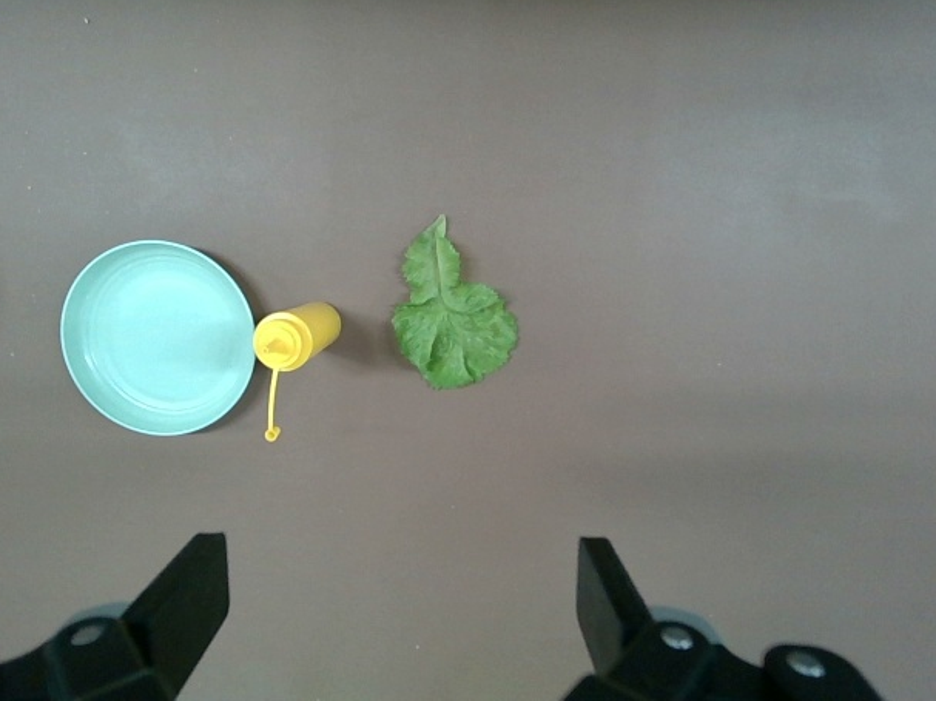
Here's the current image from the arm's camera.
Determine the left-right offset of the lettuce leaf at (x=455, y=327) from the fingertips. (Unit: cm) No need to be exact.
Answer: 2 to the right
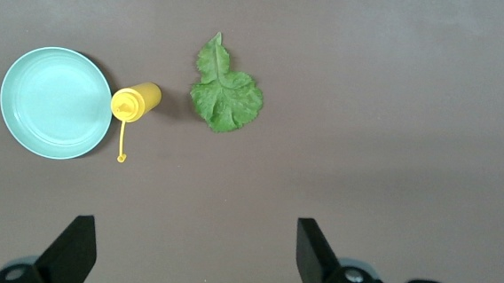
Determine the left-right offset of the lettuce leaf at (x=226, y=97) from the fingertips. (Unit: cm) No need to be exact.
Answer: 2 to the right
